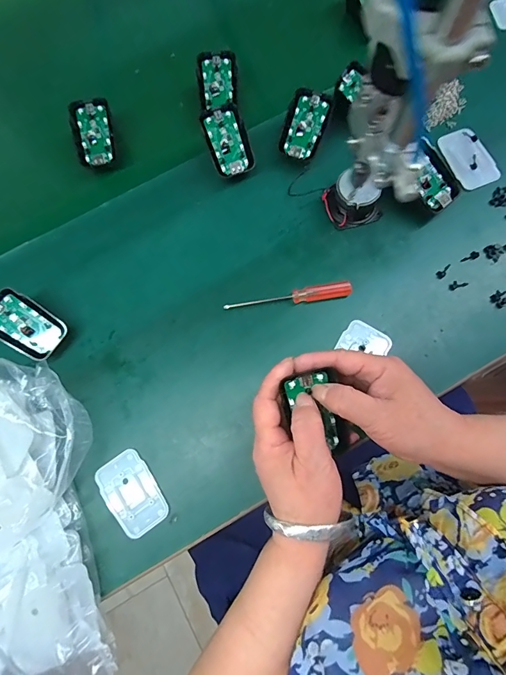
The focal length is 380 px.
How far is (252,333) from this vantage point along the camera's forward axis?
1.237 ft

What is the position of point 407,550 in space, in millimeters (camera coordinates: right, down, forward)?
(101, 139, 246)

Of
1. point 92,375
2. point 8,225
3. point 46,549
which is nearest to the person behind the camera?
point 46,549

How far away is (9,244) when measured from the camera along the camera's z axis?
3.460ft

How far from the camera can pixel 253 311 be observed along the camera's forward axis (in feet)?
1.251

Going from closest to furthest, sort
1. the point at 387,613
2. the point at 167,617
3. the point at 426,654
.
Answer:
the point at 426,654, the point at 387,613, the point at 167,617

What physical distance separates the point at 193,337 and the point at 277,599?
0.751 feet

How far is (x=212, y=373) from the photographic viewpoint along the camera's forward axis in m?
0.369

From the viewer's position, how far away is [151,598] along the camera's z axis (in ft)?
3.192

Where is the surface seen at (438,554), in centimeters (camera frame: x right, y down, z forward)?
(11.7, 13.6, 23.7)

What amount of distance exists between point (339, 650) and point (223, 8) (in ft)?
2.351

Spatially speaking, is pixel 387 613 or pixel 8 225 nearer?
pixel 387 613

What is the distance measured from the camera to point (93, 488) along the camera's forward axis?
34.3 centimetres

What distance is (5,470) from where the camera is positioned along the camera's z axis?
0.312 m

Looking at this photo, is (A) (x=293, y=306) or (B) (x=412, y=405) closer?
(B) (x=412, y=405)

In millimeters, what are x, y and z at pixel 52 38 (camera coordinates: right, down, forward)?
(-552, -827, 1041)

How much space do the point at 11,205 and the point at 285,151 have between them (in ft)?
3.391

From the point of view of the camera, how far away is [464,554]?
231 mm

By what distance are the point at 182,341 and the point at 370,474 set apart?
0.234 meters

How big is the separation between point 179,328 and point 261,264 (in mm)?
108

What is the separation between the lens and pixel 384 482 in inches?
14.41

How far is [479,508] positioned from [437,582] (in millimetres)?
69

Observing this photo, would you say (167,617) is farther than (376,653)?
Yes
